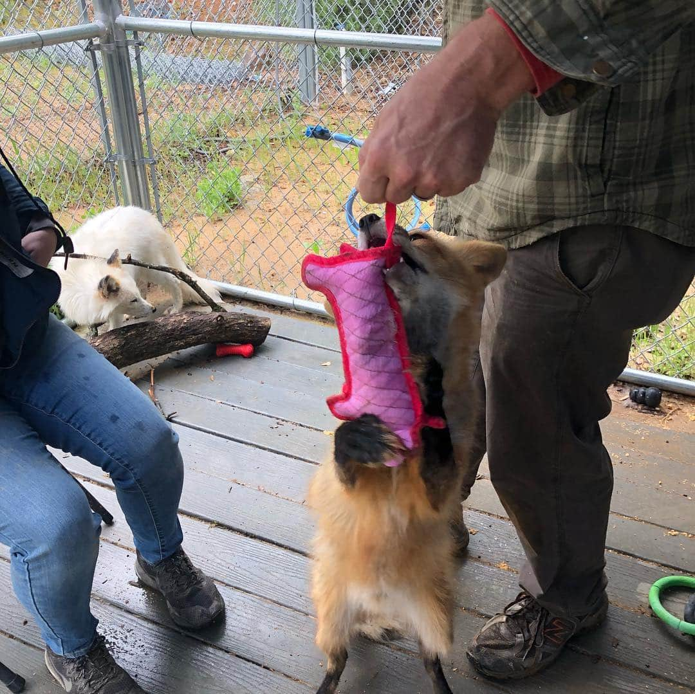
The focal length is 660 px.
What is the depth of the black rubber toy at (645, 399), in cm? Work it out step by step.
Opposite edges: (628, 397), (661, 397)
Real size ~ 16.0 cm
Size in pixels = 661 - 628 = 33 px
Distance = focal length * real size / size in pixels = 660 * 16.0 / 33 = 320.0 cm
